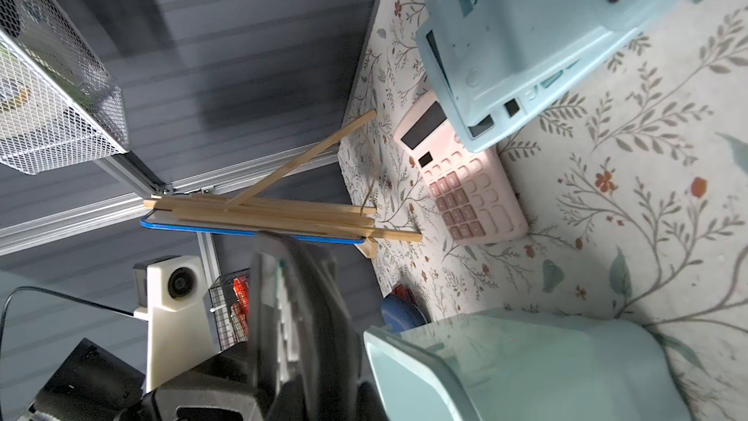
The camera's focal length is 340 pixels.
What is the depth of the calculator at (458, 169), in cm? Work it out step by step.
Actual size ≈ 14.5 cm
Endpoints: (418, 100), (501, 241)
Size in pixels = sqrt((501 - 418)^2 + (241 - 100)^2) = 164 px
Depth = focal length * actual size / size in pixels = 340 * 14.5 / 164 = 30.1 cm
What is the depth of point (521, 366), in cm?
19.0
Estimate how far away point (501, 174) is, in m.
0.293
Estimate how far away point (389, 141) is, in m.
0.533
